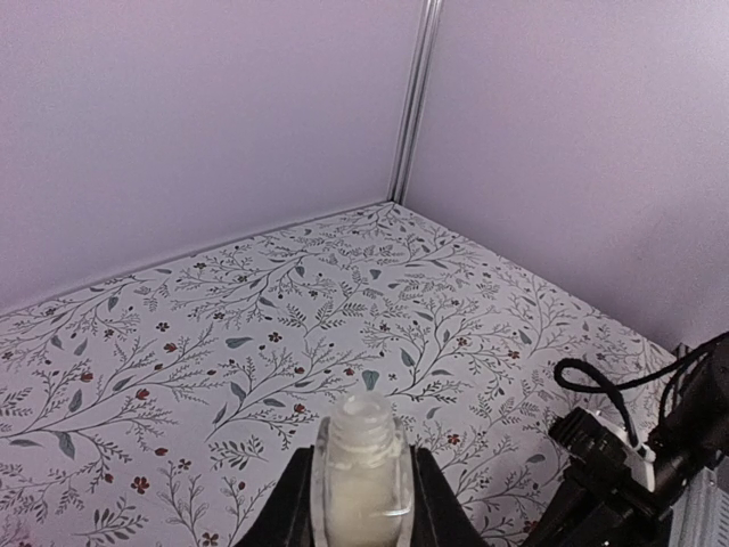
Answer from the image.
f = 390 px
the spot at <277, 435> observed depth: 339 millimeters.
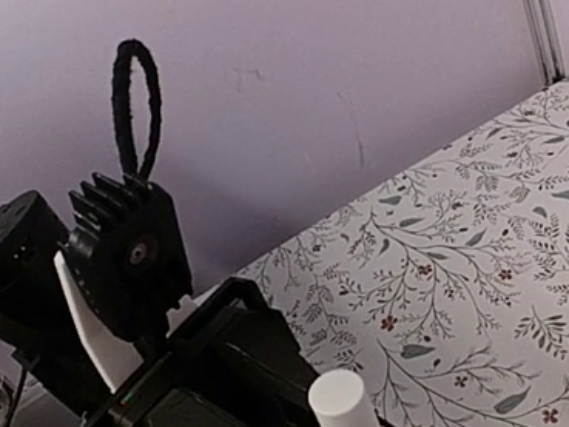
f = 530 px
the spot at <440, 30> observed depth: 714 millimeters.
